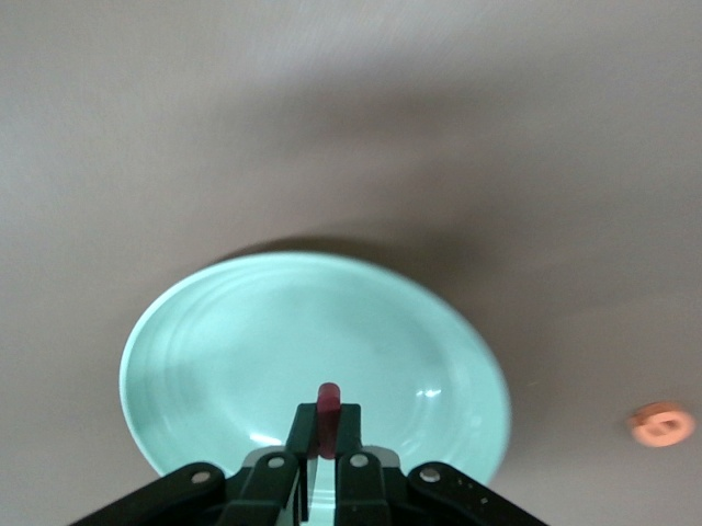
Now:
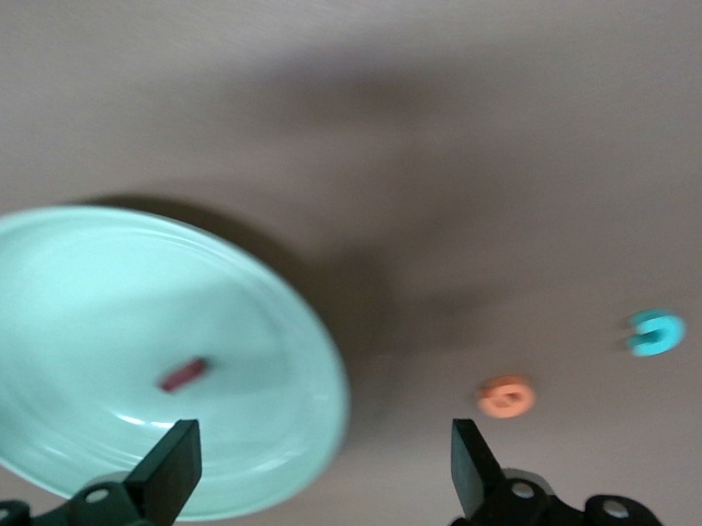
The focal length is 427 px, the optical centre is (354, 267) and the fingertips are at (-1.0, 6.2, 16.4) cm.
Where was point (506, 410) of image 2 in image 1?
[662, 438]
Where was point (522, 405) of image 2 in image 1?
[680, 433]
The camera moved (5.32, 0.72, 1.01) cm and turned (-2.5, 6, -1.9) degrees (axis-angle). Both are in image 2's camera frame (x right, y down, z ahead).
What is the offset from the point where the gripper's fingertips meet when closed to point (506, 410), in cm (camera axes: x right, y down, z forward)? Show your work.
In image 1: (662, 438)
Lens distortion: small
Without the rotation = (662, 438) rotated by (2.5, -6, 1.9) degrees = (589, 415)
Parallax in x = 589 - 506 = 83 px
Pixels from centre = 589 - 354 = 235 px
Depth = (focal length * move right - pixels from centre * move ahead) / parallax = (427 * 5.32 - 235 * 1.01) / 83 = (2271.64 - 237.35) / 83 = 2034.29 / 83 = 24.5 cm
Right of the camera = (x - centre x) * depth / focal length = (506 - 354) * 24.5 / 427 = 8.7 cm
Down from the camera = (y - centre y) * depth / focal length = (410 - 267) * 24.5 / 427 = 8.2 cm
Offset = (right, down, depth) - fingertips = (8.7, 8.2, 24.5) - (-1.0, 6.2, 16.4) = (9.7, 2.0, 8.1) cm
Between the fingers? no
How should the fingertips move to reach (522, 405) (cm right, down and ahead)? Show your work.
In image 1: (680, 433)
Lens distortion: small
Without the rotation = (680, 433) rotated by (2.5, -6, 1.9) degrees = (605, 411)
Parallax in x = 605 - 522 = 83 px
Pixels from centre = 605 - 354 = 251 px
Depth = (focal length * move right - pixels from centre * move ahead) / parallax = (427 * 5.32 - 251 * 1.01) / 83 = (2271.64 - 253.51) / 83 = 2018.13 / 83 = 24.3 cm
Right of the camera ≈ 9.7 cm
Down from the camera ≈ 8.0 cm
Offset = (right, down, depth) - fingertips = (9.7, 8.0, 24.3) - (-1.0, 6.2, 16.4) = (10.7, 1.8, 7.9) cm
Between the fingers? no
